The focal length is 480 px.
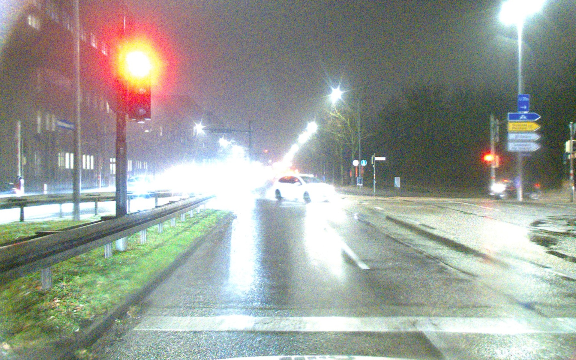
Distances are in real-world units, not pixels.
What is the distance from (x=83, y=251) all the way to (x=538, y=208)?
2056 centimetres

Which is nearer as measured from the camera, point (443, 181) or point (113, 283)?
point (113, 283)

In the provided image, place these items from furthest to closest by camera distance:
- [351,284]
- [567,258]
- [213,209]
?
[213,209]
[567,258]
[351,284]

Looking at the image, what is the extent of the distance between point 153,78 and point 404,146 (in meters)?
66.5

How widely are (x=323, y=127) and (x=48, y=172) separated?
30588 mm

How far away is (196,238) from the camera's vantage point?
35.0 ft

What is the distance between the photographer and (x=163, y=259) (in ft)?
25.6

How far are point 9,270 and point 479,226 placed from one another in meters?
13.7

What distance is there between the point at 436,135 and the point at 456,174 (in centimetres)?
1230

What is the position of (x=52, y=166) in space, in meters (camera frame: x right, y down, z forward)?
(-25.30, -1.10, 51.06)

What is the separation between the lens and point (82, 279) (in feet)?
19.3

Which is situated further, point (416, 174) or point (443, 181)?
point (416, 174)

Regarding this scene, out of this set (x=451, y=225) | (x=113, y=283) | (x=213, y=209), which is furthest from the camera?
(x=213, y=209)

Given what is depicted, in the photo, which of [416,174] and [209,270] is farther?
[416,174]

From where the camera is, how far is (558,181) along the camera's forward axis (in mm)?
46770

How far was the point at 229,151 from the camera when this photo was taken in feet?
138

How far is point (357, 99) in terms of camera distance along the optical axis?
56.6 meters

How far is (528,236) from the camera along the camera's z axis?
1274 centimetres

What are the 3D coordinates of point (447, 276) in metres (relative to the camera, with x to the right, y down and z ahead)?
(2.45, 1.49, 7.67)

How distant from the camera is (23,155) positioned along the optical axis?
122 ft

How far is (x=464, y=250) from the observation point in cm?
1038

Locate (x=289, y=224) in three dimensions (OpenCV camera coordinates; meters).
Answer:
(-0.11, 1.41, 15.03)

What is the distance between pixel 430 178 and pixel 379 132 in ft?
26.6
